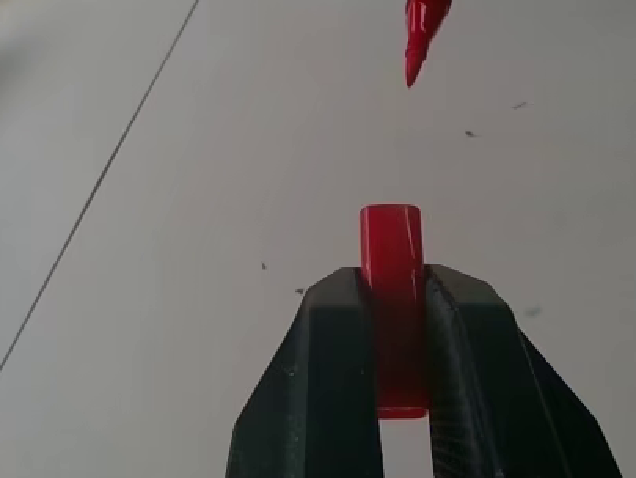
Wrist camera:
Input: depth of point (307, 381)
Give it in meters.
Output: around 0.07 m
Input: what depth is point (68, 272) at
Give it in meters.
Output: around 0.25 m
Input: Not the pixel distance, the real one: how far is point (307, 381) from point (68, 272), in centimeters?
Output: around 21 cm
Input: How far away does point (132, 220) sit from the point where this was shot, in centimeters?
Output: around 26 cm
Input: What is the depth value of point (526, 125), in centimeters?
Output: around 22 cm
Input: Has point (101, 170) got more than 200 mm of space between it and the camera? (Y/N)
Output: Y
